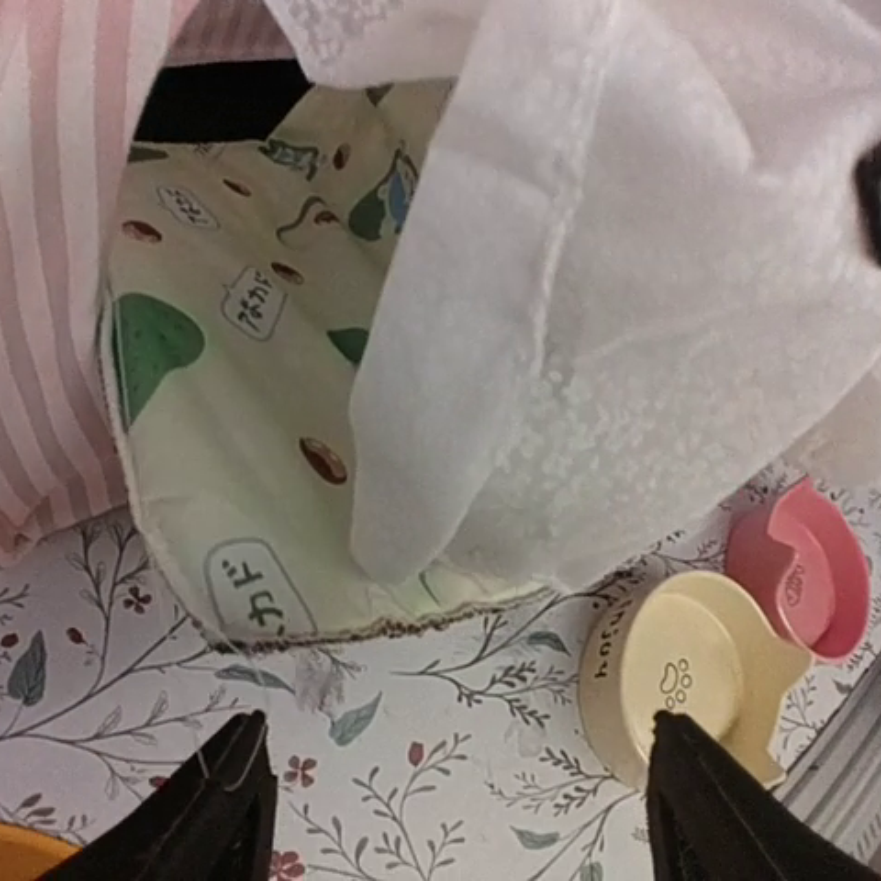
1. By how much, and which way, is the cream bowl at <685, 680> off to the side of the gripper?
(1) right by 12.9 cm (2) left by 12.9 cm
1
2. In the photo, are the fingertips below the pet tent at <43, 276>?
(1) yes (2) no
1
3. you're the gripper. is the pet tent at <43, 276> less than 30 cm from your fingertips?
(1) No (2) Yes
2
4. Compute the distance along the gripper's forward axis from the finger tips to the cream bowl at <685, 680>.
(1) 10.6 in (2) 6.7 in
2
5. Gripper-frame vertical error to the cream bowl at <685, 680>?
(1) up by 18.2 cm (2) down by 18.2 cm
2
